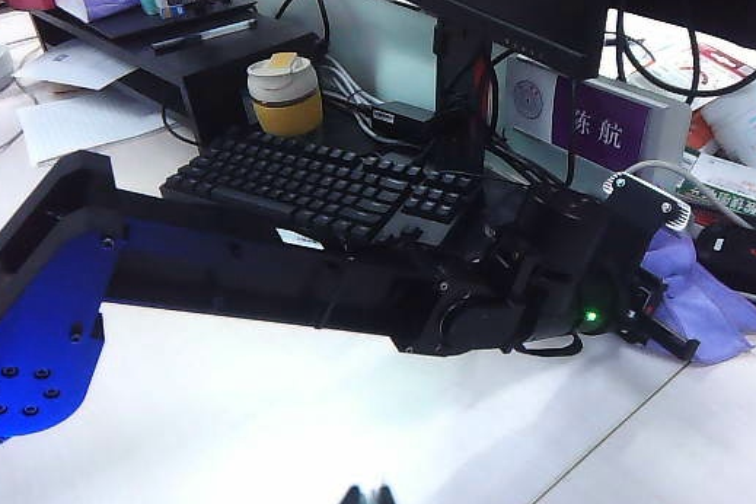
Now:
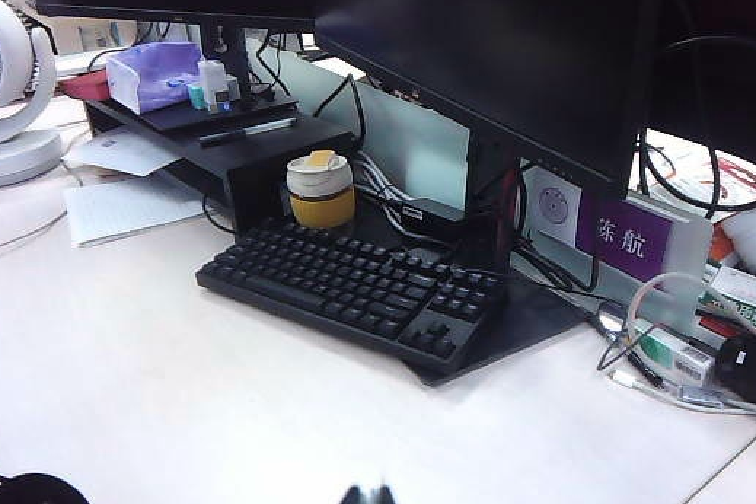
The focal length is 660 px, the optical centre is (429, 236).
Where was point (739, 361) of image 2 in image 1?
[716, 248]
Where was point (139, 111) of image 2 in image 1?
[87, 19]
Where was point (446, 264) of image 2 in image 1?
[419, 166]
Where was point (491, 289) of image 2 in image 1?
[465, 188]
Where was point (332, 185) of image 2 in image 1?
[296, 89]
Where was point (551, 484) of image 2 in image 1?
[528, 376]
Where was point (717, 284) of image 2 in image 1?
[696, 172]
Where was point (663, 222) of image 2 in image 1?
[640, 108]
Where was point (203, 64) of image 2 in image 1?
out of view
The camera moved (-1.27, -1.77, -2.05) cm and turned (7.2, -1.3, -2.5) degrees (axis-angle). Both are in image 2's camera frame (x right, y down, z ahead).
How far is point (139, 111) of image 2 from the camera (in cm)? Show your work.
In image 1: (87, 19)
Lens distortion: small
Without the rotation = (87, 19) rotated by (-7.2, 1.3, 2.5) degrees = (124, 96)
Shift in x = 124 − 139 = -15 px
Pixels from centre = 124 − 429 = -305 px
Depth = (focal length × move right − pixels from centre × move ahead) ÷ shift = (660 × (-1.27) − (-305) × (-2.05)) ÷ (-15) = (-838.2 − 625.25) ÷ (-15) = -1463.45 ÷ (-15) = 97.6 cm
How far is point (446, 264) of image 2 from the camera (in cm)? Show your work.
In image 1: (419, 166)
Lens distortion: small
Without the rotation = (419, 166) rotated by (-7.2, 1.3, 2.5) degrees = (435, 249)
Shift in y = 249 − 264 = -15 px
Pixels from centre = 249 − 236 = 13 px
Depth = (focal length × move down − pixels from centre × move ahead) ÷ shift = (660 × (-1.77) − 13 × (-2.05)) ÷ (-15) = (-1168.2 − (-26.65)) ÷ (-15) = -1141.55 ÷ (-15) = 76.1 cm
